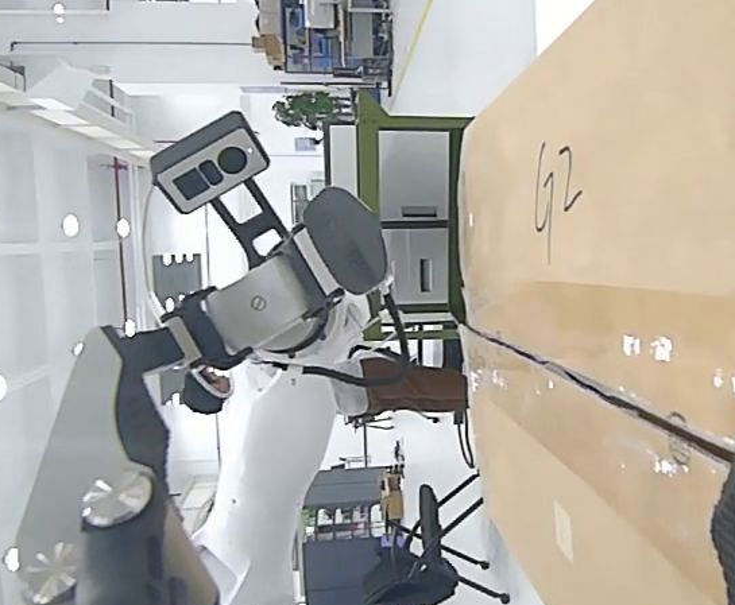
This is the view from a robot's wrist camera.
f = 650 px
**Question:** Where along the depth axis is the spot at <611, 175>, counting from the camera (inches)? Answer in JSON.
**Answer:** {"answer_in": 6.8}

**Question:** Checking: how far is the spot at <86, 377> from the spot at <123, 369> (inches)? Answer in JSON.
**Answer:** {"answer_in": 0.2}

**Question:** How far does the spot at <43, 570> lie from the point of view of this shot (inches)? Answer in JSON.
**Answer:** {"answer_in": 3.5}

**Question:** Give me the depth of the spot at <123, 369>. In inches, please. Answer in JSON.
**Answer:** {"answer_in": 4.5}

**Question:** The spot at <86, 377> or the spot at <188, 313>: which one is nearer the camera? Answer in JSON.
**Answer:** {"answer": "spot at <86, 377>"}

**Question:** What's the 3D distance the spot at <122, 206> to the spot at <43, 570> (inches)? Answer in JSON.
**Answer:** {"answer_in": 282.3}

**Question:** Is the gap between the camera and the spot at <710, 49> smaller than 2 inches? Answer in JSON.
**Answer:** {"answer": false}

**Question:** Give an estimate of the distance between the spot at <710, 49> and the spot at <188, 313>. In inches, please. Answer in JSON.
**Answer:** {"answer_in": 12.6}

